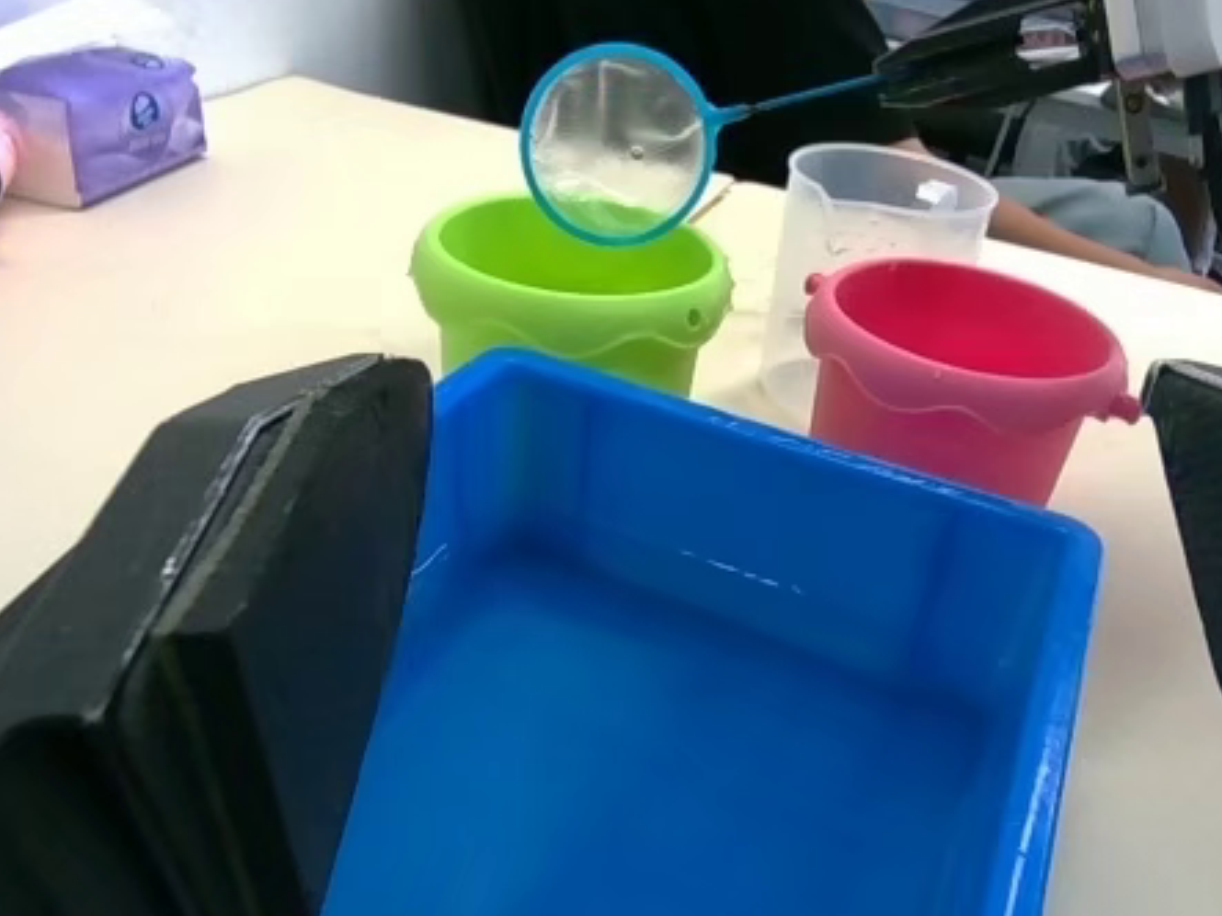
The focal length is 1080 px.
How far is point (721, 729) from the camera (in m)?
0.315
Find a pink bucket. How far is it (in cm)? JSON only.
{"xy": [964, 373], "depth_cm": 34.5}
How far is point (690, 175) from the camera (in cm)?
40.4
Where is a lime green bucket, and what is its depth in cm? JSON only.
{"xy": [522, 304], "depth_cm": 37.4}
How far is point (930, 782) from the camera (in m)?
0.302
